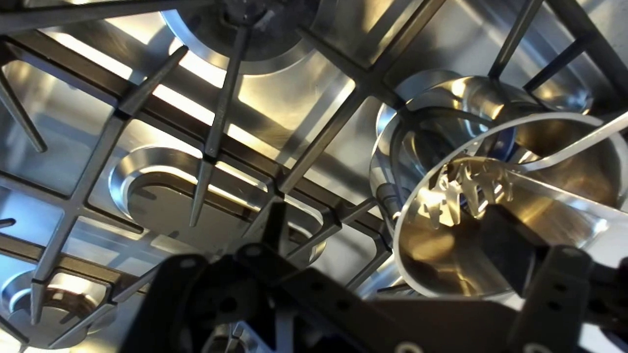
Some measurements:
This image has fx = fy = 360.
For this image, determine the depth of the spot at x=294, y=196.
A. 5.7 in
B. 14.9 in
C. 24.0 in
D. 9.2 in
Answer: B
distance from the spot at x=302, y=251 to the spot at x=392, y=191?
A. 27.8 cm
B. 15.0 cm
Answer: B
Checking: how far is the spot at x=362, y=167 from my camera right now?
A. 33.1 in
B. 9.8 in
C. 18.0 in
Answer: C
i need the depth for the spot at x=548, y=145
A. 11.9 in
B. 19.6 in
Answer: A
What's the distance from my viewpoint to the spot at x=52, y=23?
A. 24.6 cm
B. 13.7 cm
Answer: A
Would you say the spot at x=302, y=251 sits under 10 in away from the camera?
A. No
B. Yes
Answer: A
